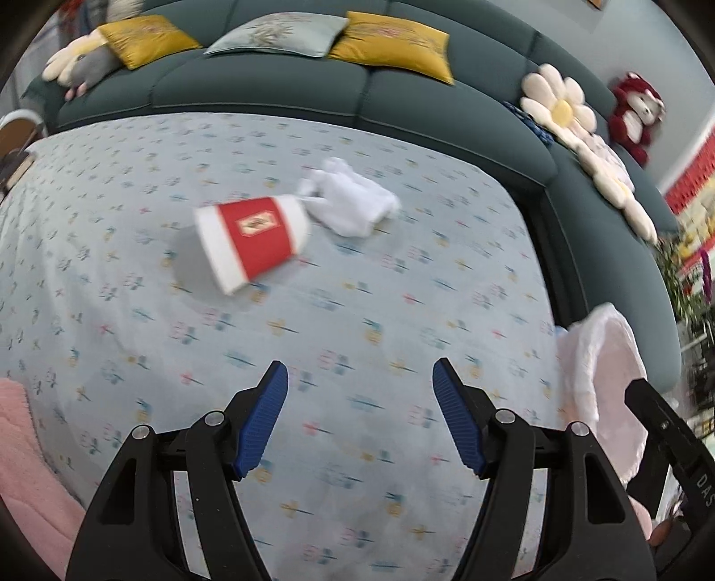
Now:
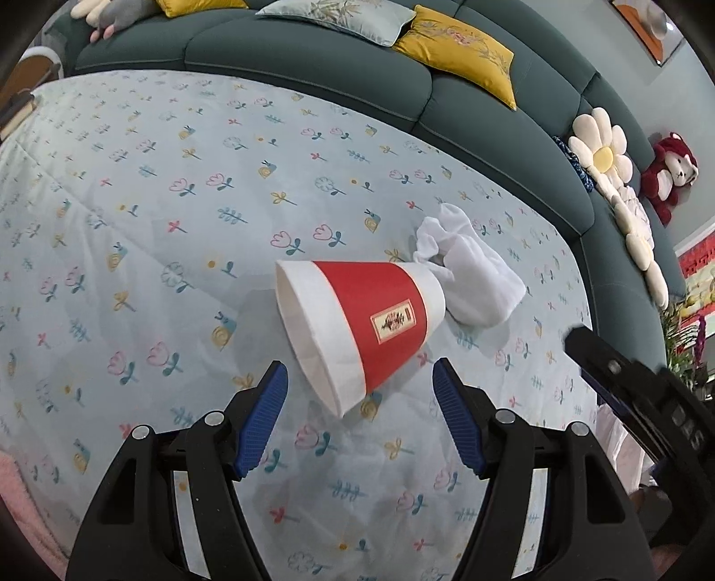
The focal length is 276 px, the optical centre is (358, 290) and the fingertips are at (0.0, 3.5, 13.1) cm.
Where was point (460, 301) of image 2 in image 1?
[337, 219]
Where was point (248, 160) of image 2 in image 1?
[190, 164]
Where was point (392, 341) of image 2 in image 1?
[258, 236]
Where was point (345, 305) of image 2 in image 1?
[224, 218]
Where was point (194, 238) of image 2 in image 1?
[155, 214]
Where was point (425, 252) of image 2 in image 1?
[304, 191]
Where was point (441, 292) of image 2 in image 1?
[299, 205]
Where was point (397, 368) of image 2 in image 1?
[277, 264]
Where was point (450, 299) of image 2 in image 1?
[330, 219]
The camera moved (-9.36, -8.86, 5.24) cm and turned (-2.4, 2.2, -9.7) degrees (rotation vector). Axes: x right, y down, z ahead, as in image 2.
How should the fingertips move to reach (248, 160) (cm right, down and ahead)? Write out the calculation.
Match in image 1: (190, 164)
Lens distortion: too large to triangulate
Estimated depth ≈ 19.9 cm
Right of the camera ≈ -9.2 cm
Down from the camera ≈ -10.9 cm
Offset = (right, down, depth) − fingertips = (-9.2, -10.9, 19.9) − (0.0, 3.5, 13.1) = (-9.2, -14.4, 6.8) cm
If I closed now, would that point be between the fingertips? no
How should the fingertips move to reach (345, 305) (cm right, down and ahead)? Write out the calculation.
Match in image 1: (224, 218)
Lens distortion: too large to triangulate
Estimated depth ≈ 13.0 cm
Right of the camera = (x − centre x) × depth / focal length = (345 − 358) × 13.0 / 276 = -0.6 cm
Down from the camera = (y − centre y) × depth / focal length = (305 − 290) × 13.0 / 276 = 0.7 cm
Offset = (right, down, depth) − fingertips = (-0.6, 0.7, 13.0) − (0.0, 3.5, 13.1) = (-0.6, -2.8, -0.1) cm
If I closed now, would that point be between the fingertips? no
